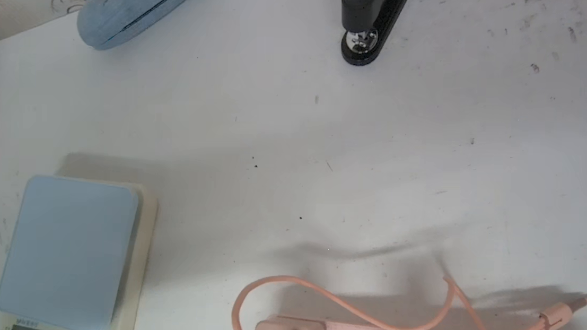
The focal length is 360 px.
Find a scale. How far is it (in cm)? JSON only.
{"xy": [69, 293], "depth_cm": 31.9}
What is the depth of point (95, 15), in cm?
37.1
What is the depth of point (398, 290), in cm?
29.1
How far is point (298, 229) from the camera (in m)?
0.318
